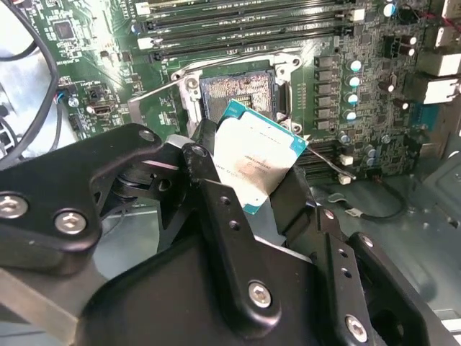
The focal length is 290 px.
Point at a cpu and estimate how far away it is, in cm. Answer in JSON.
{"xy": [258, 160], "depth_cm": 14.7}
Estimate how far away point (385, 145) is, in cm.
26.4
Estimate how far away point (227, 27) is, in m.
0.208
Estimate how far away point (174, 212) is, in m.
0.106
